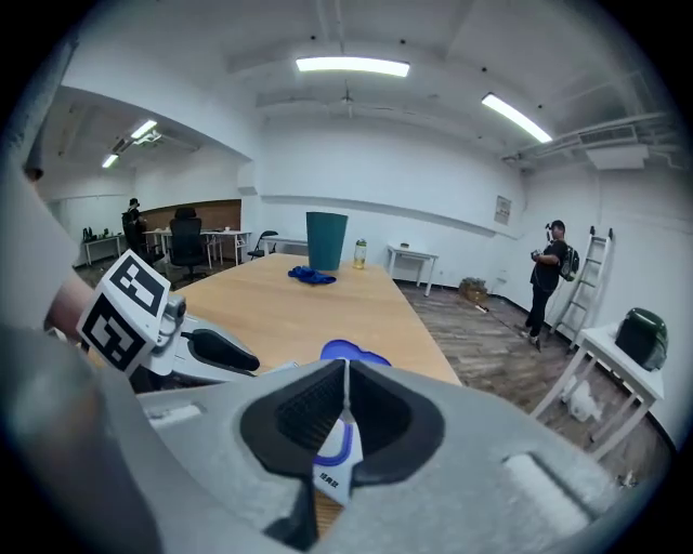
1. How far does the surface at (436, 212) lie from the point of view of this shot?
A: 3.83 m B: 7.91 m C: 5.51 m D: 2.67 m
D: 2.67 m
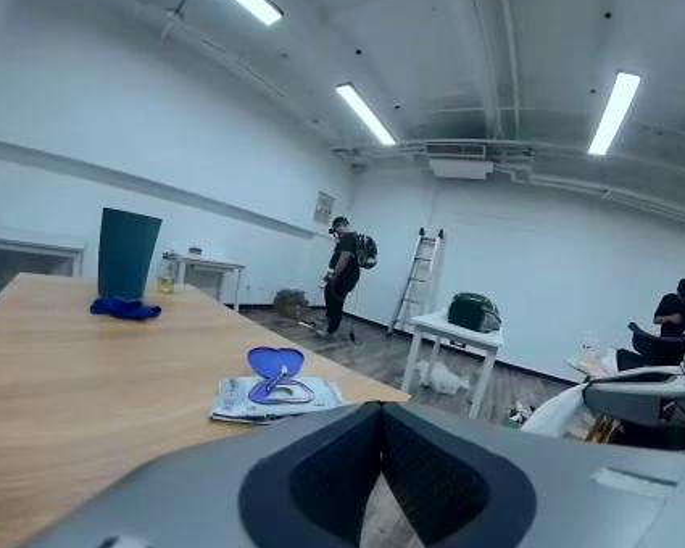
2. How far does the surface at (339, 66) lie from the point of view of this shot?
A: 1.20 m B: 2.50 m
B: 2.50 m
